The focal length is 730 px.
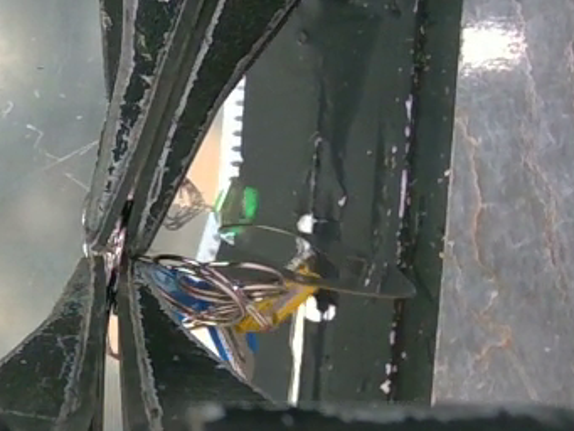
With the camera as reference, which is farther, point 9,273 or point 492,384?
point 9,273

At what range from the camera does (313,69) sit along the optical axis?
520 mm

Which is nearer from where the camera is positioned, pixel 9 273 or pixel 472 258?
pixel 472 258

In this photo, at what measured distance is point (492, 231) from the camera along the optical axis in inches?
19.87

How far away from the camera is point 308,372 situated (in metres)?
0.522

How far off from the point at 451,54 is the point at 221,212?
0.188 m

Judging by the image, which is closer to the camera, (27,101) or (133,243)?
(133,243)

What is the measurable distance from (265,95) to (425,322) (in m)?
0.188

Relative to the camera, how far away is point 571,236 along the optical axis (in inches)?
19.57

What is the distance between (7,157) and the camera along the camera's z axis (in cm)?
56.5

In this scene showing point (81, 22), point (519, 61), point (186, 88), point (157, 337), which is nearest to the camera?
point (157, 337)

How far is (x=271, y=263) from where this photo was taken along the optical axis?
524 millimetres

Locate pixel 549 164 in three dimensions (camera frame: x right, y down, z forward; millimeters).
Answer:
(159, -33, 499)

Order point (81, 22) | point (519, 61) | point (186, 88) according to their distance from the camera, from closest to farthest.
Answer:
point (186, 88) < point (519, 61) < point (81, 22)

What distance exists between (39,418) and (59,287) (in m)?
0.512

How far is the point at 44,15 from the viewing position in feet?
1.831

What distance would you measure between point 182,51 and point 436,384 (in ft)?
1.414

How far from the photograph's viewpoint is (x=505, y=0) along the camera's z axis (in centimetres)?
50.3

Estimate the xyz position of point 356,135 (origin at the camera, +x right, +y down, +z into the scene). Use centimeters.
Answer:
(4.4, -5.5, 51.7)

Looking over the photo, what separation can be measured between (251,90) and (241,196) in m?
0.077

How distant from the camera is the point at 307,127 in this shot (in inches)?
20.54

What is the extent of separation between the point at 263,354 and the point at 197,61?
1.397 feet

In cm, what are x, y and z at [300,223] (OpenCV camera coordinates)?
(0.7, 0.5, 52.1)
